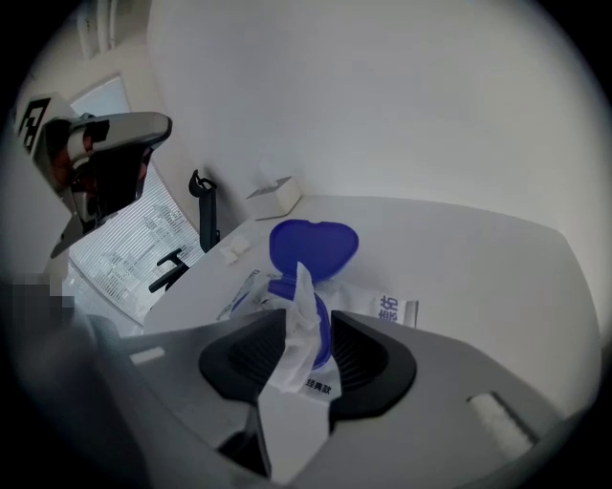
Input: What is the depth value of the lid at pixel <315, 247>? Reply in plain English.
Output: That's 161 millimeters.
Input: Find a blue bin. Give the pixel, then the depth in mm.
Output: The camera can't see the blue bin from here.
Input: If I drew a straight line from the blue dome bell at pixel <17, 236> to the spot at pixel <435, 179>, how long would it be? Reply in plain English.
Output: I can't spot any blue dome bell.
